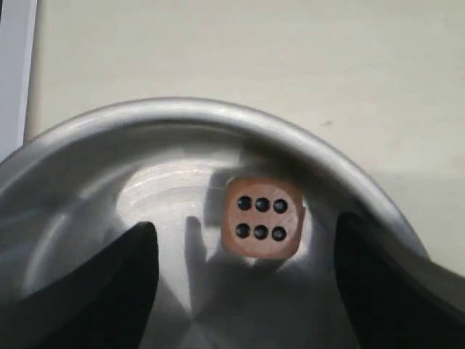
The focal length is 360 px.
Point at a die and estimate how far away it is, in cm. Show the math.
Location: (264, 207)
Endpoints: (224, 213), (302, 222)
Size in the image = sqrt((302 - 224)**2 + (222 - 213)**2) = 79 px
Physical size ~ 2.8 cm
Distance = focal length * physical size / size in the image = 360 * 2.8 / 79 = 12.8 cm
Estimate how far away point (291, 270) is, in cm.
15.3
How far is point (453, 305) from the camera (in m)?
0.06
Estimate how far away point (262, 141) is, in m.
0.12
